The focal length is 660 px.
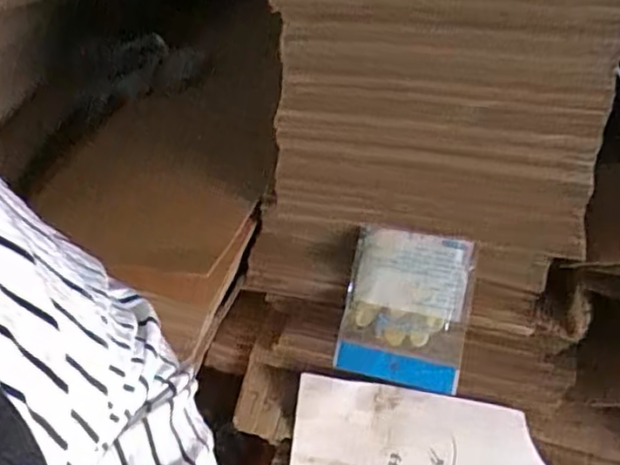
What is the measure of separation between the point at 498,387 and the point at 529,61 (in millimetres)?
382

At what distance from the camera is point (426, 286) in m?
0.716

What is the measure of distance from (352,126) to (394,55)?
0.322 ft

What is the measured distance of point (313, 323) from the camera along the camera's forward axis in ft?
2.654

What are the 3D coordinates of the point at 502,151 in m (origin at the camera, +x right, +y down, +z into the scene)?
(0.189, -0.079, 0.646)

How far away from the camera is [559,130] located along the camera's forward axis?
0.614m

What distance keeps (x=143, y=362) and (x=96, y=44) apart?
0.673 metres

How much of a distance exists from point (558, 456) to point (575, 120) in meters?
0.390

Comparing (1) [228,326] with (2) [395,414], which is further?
(1) [228,326]

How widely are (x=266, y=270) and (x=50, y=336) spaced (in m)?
0.544

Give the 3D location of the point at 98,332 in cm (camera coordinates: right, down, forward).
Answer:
(-8.9, 4.2, 28.0)

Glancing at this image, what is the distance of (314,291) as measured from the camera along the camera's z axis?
0.771m

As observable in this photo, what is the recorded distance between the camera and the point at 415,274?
720 millimetres

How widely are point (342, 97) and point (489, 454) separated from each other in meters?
0.437

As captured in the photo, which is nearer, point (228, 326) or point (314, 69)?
point (314, 69)

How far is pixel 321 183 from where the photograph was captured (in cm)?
72.8

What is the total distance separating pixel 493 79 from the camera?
60.0cm

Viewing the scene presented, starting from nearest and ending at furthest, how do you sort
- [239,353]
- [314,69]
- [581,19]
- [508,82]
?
[581,19] → [508,82] → [314,69] → [239,353]

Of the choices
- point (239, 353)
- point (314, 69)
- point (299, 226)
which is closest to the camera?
point (314, 69)

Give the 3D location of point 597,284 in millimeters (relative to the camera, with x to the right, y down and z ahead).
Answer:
(314, 56, 716)

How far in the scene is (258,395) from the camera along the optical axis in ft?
2.748

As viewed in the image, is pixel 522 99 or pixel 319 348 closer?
pixel 522 99

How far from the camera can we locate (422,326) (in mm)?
721
